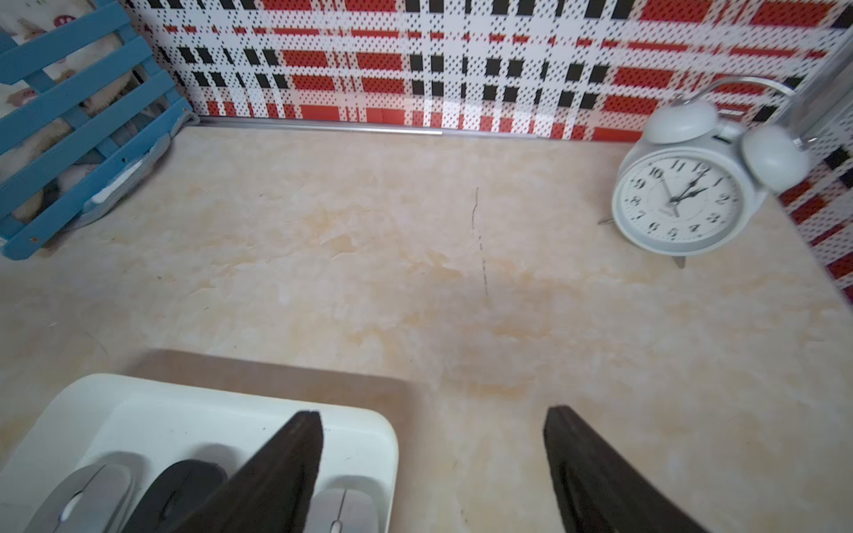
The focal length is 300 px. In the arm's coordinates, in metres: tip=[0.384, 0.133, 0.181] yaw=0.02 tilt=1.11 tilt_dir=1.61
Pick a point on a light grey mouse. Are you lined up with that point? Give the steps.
Light grey mouse: at (84, 506)
Where the gripper would land if lowered straight down: (437, 474)
Offset right in the image ~ -0.253 m
Offset up in the image ~ -0.020 m
Image right, in the arm's axes = (cos(yaw), sin(yaw)) = (cos(0.02), sin(0.02)) = (1.000, 0.020)
Image up, in the arm's axes = (-sin(yaw), cos(yaw)) = (-0.020, 1.000)
Move = offset right * image right + offset up * image up = -0.253 * (1.000, 0.020) + (-0.020) * (-0.020, 1.000) = (-0.253, -0.025) m
Target = tip + move = (0.384, 0.133) + (-0.253, -0.025) = (0.131, 0.108) m
Length of the move = sqrt((-0.253)**2 + (-0.025)**2) = 0.254 m
Lined up (within 0.02 m)? 0.254 >= 0.02, so no
